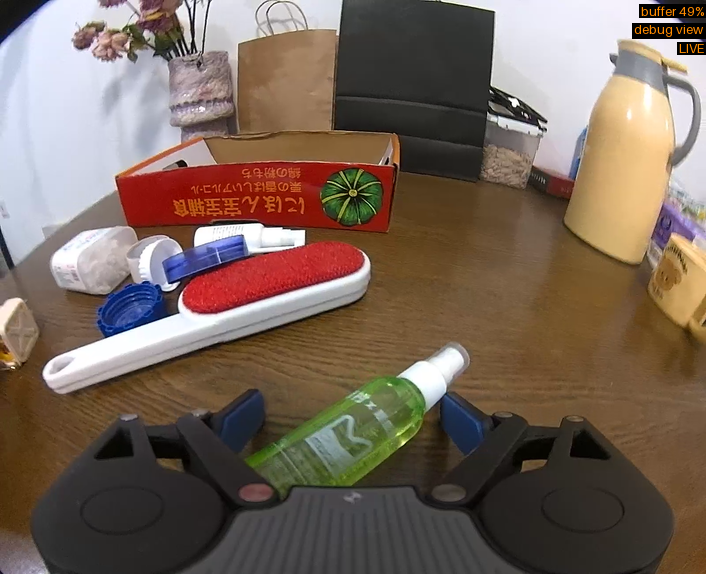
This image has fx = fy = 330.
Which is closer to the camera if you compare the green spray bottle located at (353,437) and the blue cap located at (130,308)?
The green spray bottle

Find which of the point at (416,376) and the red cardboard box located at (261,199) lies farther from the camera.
The red cardboard box located at (261,199)

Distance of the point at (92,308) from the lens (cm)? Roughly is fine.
21 cm

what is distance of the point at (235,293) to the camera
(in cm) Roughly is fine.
18 cm

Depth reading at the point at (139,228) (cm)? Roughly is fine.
33 cm

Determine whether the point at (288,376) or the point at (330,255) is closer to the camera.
The point at (288,376)

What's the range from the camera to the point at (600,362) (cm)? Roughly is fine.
19 cm

